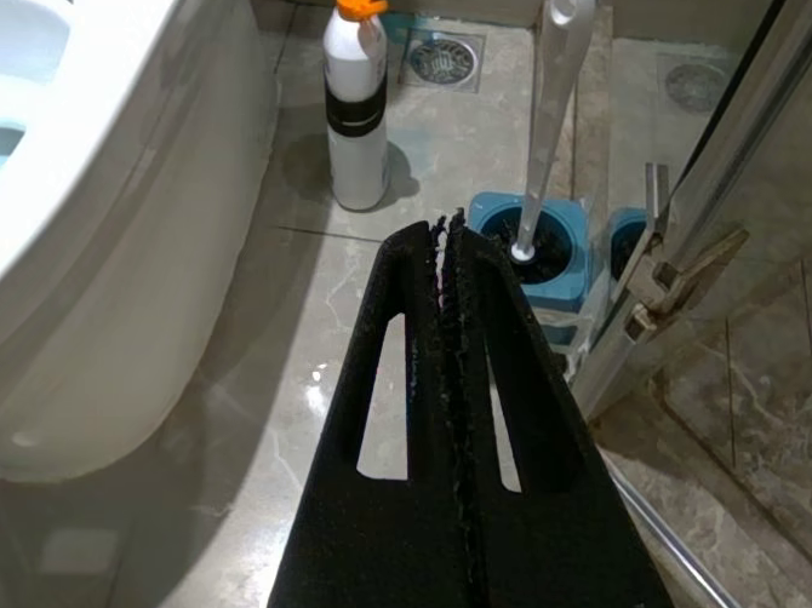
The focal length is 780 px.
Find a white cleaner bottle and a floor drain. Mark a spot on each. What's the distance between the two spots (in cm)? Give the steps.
White cleaner bottle: at (353, 34), depth ≈ 68.0 cm
Floor drain: at (692, 82), depth ≈ 95.9 cm
Offset across the image ≈ 41.9 cm
Depth offset = 95.9 - 68.0 = 27.9 cm
Total distance = √(offset across the image² + depth offset²) = √(41.9² + 27.9²) = 50.3 cm
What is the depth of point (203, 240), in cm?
76.2
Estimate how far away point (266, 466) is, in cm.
74.5
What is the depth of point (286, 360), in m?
0.800
